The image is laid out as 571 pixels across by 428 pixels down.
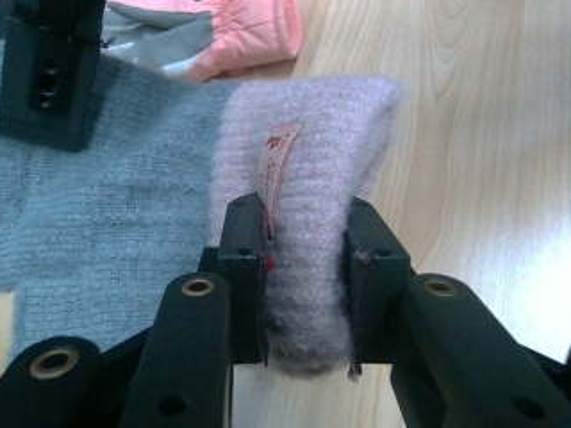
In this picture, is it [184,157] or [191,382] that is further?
[184,157]

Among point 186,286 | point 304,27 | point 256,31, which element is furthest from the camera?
point 304,27

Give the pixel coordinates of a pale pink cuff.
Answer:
(311, 141)

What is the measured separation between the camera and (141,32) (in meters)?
0.33

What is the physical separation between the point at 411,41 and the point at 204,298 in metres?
0.29

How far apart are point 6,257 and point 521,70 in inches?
12.11

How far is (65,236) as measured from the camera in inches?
4.64

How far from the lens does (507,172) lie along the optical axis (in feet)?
0.79

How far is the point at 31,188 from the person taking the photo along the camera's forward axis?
128mm

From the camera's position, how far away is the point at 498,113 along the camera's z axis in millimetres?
257

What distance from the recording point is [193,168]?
5.27 inches

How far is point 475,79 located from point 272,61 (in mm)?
151

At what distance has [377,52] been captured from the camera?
30.2 centimetres

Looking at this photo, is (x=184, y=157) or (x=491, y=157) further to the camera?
(x=491, y=157)

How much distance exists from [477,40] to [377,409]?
25.7 cm

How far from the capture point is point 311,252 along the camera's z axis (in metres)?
0.09

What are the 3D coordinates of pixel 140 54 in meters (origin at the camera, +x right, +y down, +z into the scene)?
(-0.125, -0.137, 0.324)

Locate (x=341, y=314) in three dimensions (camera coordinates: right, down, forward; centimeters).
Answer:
(1.3, 2.3, 8.8)
